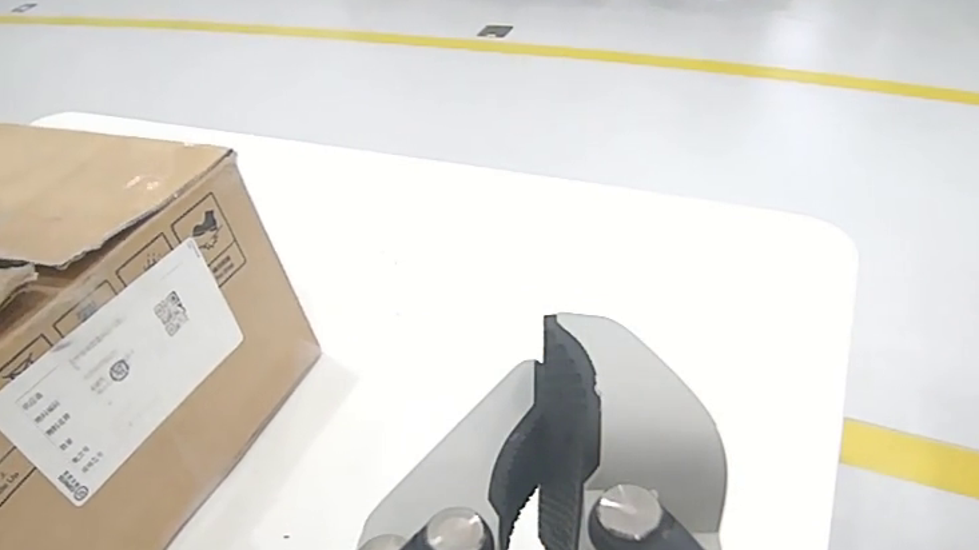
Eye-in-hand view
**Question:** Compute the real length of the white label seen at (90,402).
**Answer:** 12.6 centimeters.

